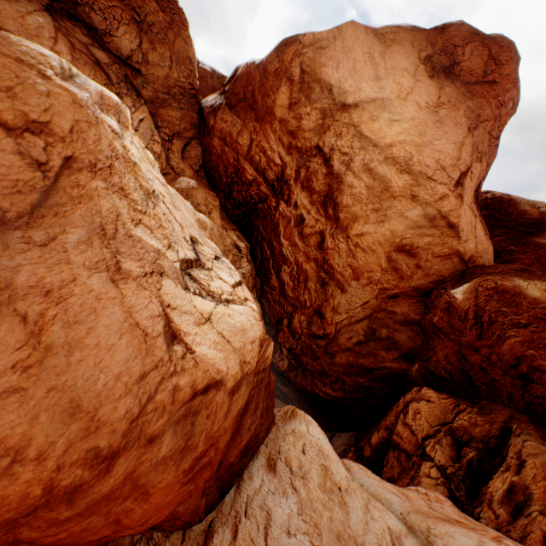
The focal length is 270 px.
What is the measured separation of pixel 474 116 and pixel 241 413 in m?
19.7

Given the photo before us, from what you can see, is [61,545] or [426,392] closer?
[61,545]

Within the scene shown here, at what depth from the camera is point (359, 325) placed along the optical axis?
49.3ft

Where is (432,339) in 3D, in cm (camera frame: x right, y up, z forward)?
(838, -351, 1430)

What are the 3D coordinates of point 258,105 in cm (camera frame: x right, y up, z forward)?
(-83, 988, 1609)

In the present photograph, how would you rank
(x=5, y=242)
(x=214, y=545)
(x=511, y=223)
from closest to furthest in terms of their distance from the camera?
(x=5, y=242) < (x=214, y=545) < (x=511, y=223)

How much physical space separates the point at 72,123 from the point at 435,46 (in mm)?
19307

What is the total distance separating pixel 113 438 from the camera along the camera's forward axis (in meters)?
4.10

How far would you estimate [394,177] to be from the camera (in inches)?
515

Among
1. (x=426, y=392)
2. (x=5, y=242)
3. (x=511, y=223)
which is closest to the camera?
(x=5, y=242)

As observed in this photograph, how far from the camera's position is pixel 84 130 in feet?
15.3

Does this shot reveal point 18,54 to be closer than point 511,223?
Yes

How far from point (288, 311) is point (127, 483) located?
46.1 feet

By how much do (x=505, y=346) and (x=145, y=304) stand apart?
14.3 m

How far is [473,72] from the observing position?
1576cm

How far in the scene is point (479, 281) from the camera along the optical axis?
42.1 ft

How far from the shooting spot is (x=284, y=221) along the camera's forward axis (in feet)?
55.5

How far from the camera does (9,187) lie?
12.8ft

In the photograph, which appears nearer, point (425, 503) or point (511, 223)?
point (425, 503)

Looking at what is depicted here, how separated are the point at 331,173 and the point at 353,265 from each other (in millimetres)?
4943

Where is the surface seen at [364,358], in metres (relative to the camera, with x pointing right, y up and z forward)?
(5.13, -4.80, 15.27)

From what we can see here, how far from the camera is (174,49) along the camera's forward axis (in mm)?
19344

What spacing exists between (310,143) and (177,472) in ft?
50.0
